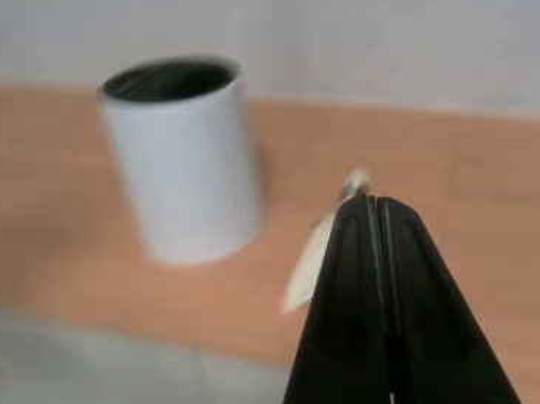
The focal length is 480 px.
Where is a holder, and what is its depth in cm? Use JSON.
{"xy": [183, 157], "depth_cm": 45.7}
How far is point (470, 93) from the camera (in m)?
0.803
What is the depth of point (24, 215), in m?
0.626
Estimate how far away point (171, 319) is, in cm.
46.9
